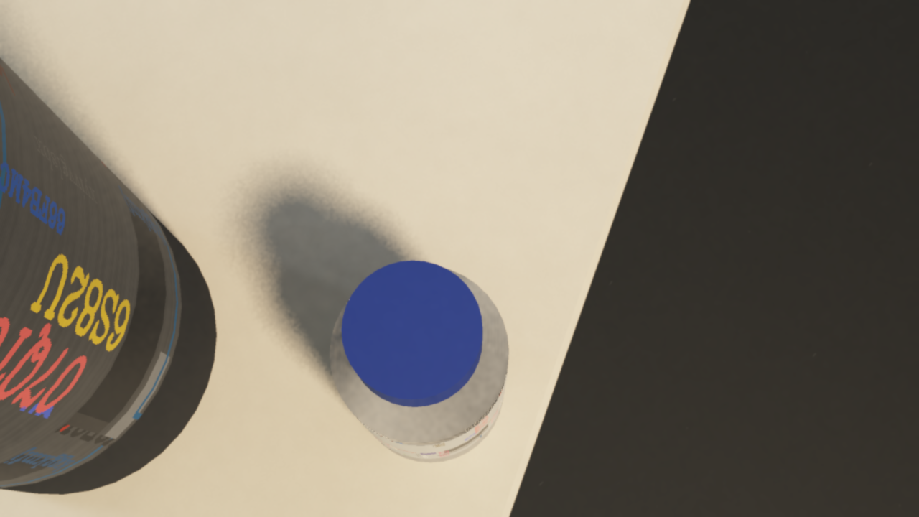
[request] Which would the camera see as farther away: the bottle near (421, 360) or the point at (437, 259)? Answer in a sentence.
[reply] Of the bottle near (421, 360) and the point at (437, 259), the more distant from the viewpoint is the point at (437, 259).
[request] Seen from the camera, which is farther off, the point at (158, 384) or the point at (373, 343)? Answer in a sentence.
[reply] Looking at the point at (158, 384) and the point at (373, 343), the one further back is the point at (158, 384).
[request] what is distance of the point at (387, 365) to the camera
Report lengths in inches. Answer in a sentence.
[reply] From the viewpoint of this photo, the point at (387, 365) is 9.2 inches away.
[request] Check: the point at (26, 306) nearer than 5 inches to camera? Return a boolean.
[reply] false
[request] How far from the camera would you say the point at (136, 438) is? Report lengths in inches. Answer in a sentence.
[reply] From the lens, the point at (136, 438) is about 11.5 inches away.
